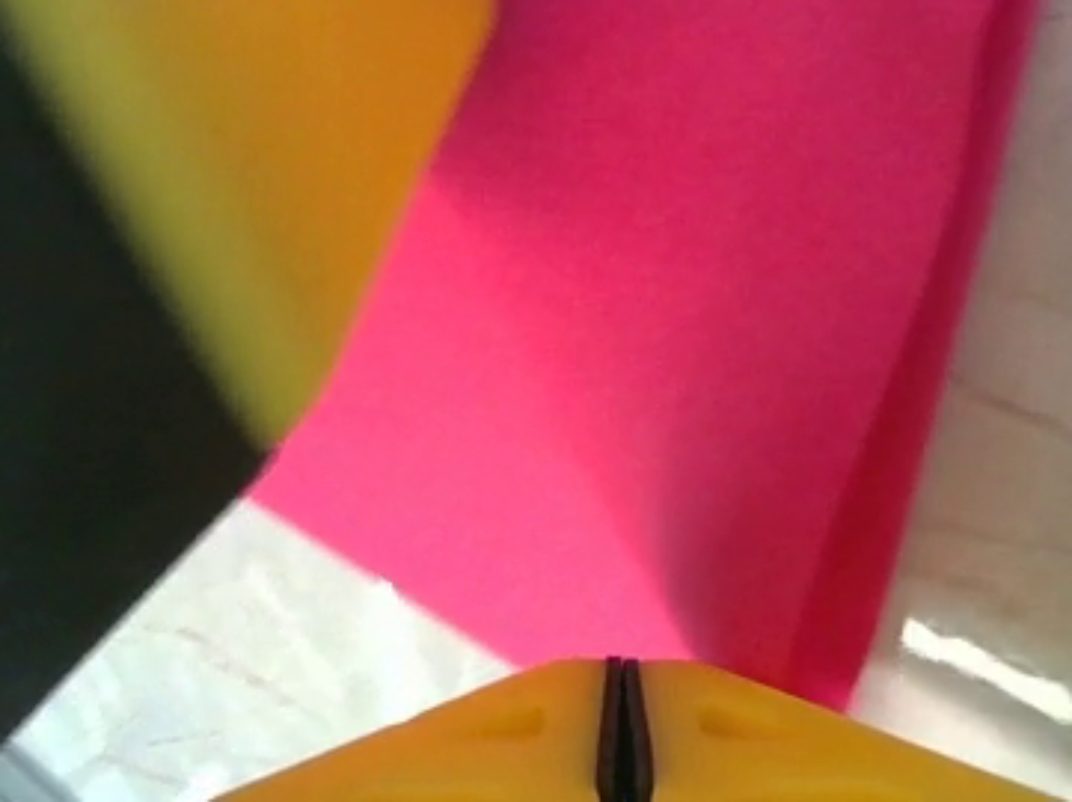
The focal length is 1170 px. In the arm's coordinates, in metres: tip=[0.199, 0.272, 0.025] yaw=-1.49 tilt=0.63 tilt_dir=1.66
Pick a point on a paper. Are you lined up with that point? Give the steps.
Paper: at (622, 420)
Where the gripper would land if lowered straight down: (733, 595)
Gap right in the image ≈ -0.012 m
Gap up in the image ≈ 0.014 m
Image right, in the arm's axes = (cos(yaw), sin(yaw)) = (cos(-1.49), sin(-1.49)) = (0.081, -0.997)
Image up, in the arm's axes = (-sin(yaw), cos(yaw)) = (0.997, 0.081)
Move = gap right × image right + gap up × image up = -0.012 × (0.081, -0.997) + 0.014 × (0.997, 0.081) = (0.013, 0.013) m
New position = tip + move = (0.199, 0.272) + (0.013, 0.013) = (0.212, 0.285) m
Distance to move = √(0.013² + 0.013²) = 0.018 m
Lined up (within 0.02 m)? 0.018 < 0.02, so yes
